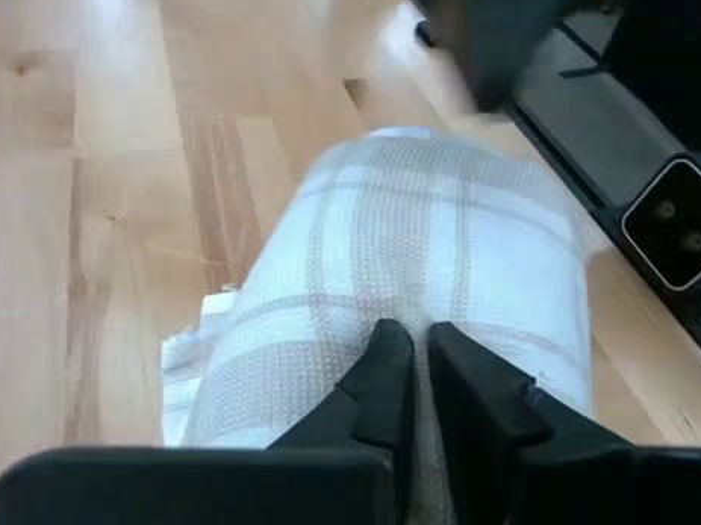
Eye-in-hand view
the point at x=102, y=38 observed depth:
22.9 cm
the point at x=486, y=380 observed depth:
7.6 cm
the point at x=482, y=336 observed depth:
10.3 cm
